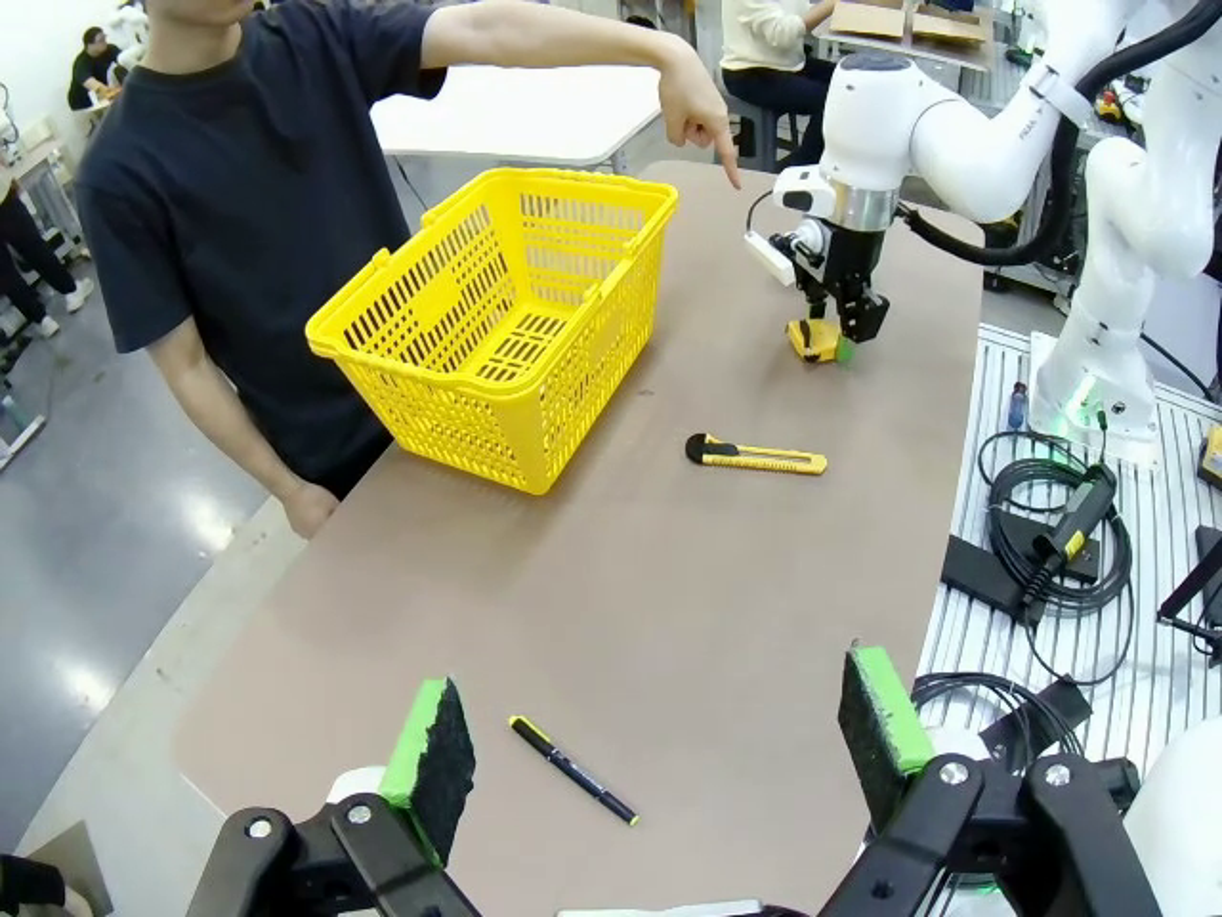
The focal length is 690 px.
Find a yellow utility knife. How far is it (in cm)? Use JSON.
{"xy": [707, 449], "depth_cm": 70.1}
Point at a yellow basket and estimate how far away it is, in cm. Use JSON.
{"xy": [489, 335], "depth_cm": 84.7}
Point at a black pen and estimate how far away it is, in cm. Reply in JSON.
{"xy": [520, 725], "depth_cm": 53.2}
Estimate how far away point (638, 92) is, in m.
1.45
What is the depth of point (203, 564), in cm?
179.2
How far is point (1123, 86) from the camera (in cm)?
165.5
